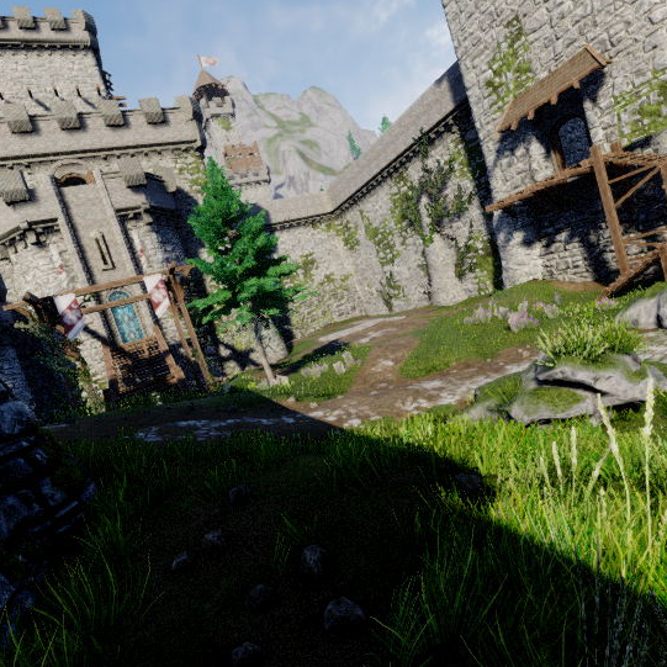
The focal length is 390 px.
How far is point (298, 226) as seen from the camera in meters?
46.3

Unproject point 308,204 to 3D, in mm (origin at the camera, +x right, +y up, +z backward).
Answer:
(-2789, 15149, -46455)

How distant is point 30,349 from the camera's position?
1085 inches

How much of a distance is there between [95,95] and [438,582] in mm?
52352

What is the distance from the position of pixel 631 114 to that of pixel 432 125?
15.6 meters

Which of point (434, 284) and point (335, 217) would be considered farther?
point (335, 217)

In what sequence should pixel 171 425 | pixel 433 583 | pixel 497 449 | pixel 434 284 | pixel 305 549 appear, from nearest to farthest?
pixel 433 583 → pixel 305 549 → pixel 497 449 → pixel 171 425 → pixel 434 284

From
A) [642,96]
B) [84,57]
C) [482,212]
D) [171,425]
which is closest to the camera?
[171,425]

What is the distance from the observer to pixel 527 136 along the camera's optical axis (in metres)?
21.6

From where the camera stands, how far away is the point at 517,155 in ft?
74.0

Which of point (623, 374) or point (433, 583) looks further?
point (623, 374)

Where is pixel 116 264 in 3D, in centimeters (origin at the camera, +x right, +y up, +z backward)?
(-1502, 479, -2777)

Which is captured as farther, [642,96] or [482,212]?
[482,212]

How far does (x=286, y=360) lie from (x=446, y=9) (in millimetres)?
24850

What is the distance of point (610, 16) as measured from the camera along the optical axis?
55.7ft

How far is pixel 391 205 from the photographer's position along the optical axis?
3829 cm

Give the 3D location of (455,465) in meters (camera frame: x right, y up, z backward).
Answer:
(1.53, -1.65, -4.88)

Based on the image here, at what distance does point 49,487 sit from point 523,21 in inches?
1062

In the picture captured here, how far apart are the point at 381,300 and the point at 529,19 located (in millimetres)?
28055

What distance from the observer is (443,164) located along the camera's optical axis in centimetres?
3126

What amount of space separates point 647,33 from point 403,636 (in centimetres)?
2335

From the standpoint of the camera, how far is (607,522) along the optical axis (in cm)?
297

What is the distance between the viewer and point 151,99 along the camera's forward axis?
105ft
